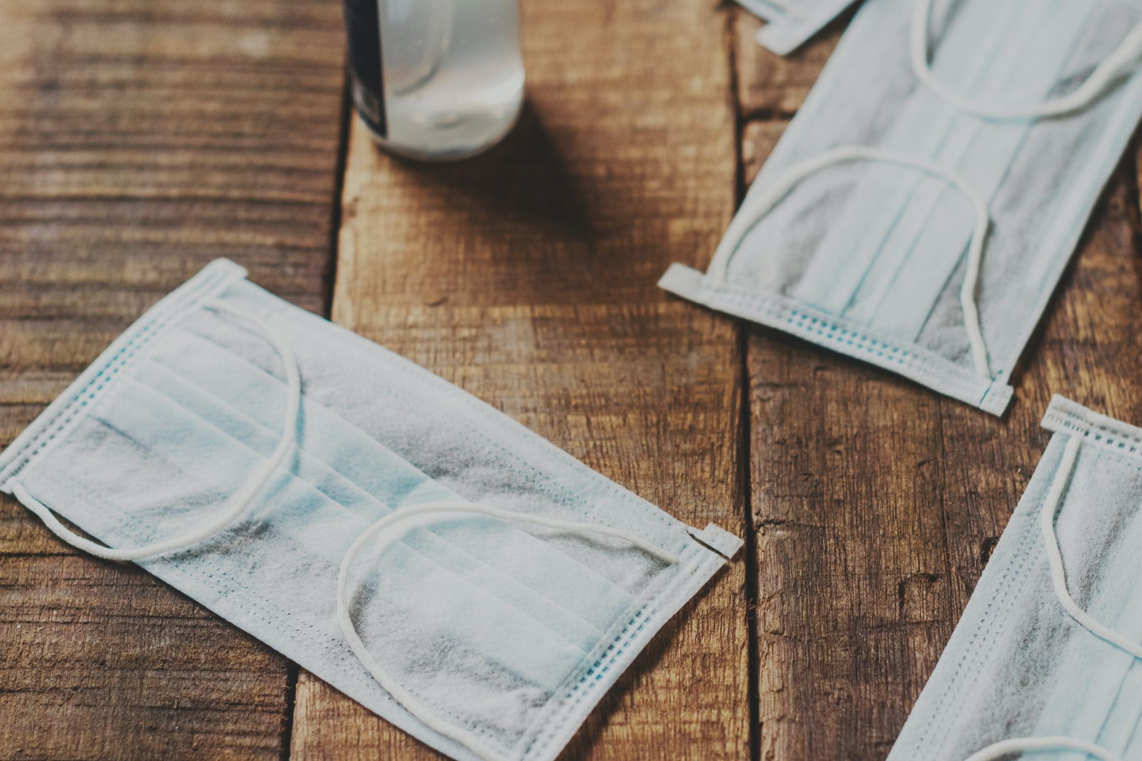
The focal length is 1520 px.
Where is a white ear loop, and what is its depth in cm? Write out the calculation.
Pixel: (238, 500)
Edges: (94, 554), (300, 377)
Size in the image = sqrt((300 - 94)^2 + (554 - 377)^2) = 272 px
Actual size ≈ 7.3 cm
Depth = focal length * actual size / size in the image = 1520 * 7.3 / 272 = 40.8 cm
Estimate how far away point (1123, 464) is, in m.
0.412
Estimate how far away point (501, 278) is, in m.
0.449
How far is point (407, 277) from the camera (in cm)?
45.1
